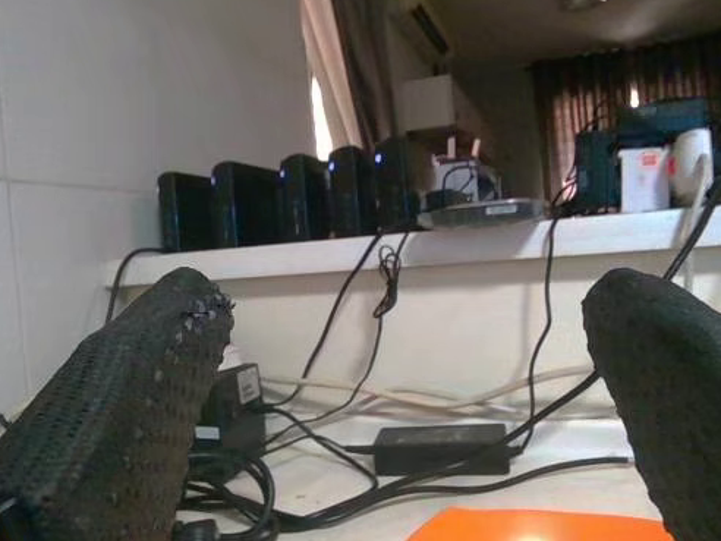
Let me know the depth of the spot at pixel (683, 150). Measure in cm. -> It's roughly 55.3 cm from the lens.
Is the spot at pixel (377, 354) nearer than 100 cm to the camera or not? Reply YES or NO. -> YES.
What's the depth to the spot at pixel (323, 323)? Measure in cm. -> The camera is 69.9 cm from the spot at pixel (323, 323).
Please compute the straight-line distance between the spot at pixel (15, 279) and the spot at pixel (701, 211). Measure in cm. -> I get 70.0 cm.
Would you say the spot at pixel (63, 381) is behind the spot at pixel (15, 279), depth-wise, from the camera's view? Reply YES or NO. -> NO.
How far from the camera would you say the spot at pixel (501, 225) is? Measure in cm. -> The camera is 59.1 cm from the spot at pixel (501, 225).
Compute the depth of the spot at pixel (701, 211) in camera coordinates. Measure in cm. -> Roughly 52.2 cm from the viewpoint.
